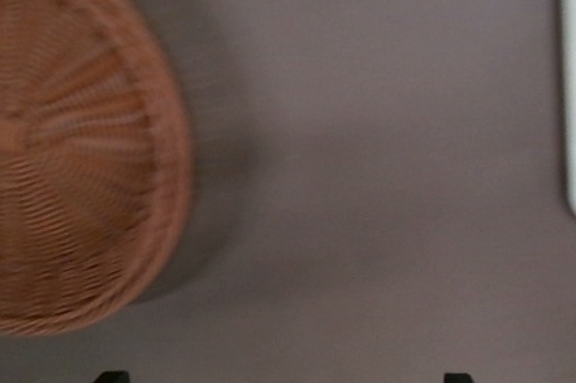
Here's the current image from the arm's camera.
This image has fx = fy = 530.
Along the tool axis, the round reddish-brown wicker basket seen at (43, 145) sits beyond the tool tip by 25 cm.
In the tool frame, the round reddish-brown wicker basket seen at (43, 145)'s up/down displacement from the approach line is 6 cm up.
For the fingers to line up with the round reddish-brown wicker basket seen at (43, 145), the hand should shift 20 cm left.
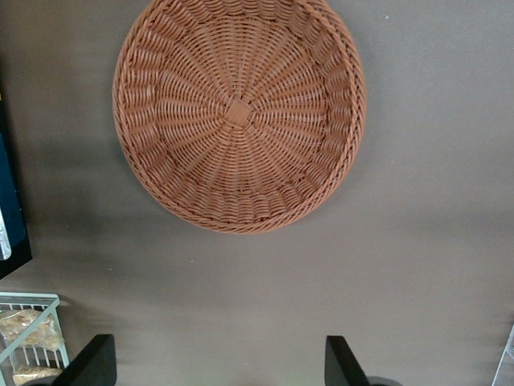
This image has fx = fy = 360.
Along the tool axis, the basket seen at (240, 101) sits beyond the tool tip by 31 cm.
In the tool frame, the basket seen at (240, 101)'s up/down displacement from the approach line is 16 cm up.
